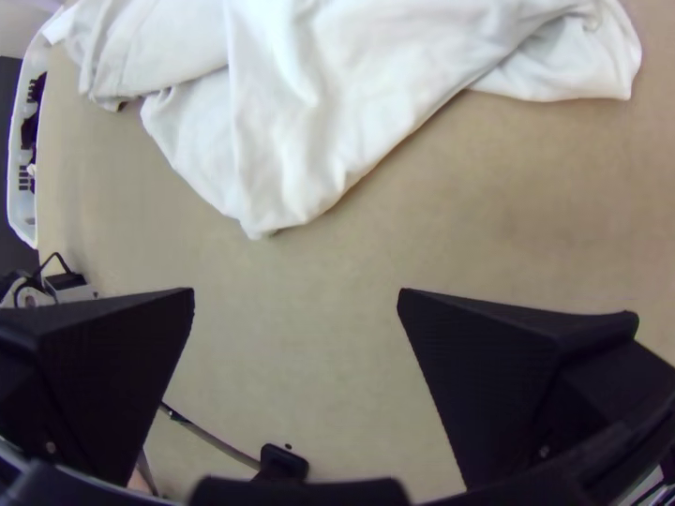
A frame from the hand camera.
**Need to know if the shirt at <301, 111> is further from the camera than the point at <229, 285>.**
no

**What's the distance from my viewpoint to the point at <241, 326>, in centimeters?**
23.4cm

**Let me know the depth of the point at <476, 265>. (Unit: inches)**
6.4in

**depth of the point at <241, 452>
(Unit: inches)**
10.7in

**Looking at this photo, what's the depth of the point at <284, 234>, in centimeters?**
20.4cm

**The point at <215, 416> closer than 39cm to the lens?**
yes

